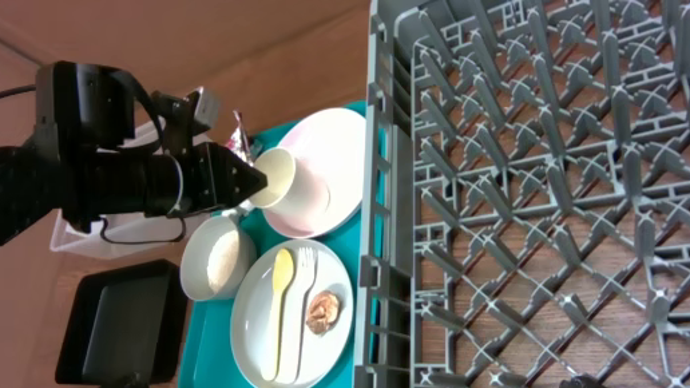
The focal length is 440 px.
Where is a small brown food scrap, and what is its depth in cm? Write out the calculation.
Pixel: (322, 312)
Edges: (315, 334), (329, 292)
Size in the image = √((329 − 315)² + (334 − 292)²) = 44 px
True size ≈ 4.9 cm
Depth = focal length × true size ÷ size in the image = 440 × 4.9 ÷ 44 = 49.0 cm
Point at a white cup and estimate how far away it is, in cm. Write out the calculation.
Pixel: (296, 196)
Edges: (283, 214), (297, 160)
Size in the image = √((297 − 283)² + (214 − 160)²) = 56 px
True size ≈ 6.6 cm
Depth = focal length × true size ÷ size in the image = 440 × 6.6 ÷ 56 = 51.9 cm
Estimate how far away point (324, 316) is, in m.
0.490
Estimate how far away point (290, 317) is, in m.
0.533
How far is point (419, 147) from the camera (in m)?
0.503
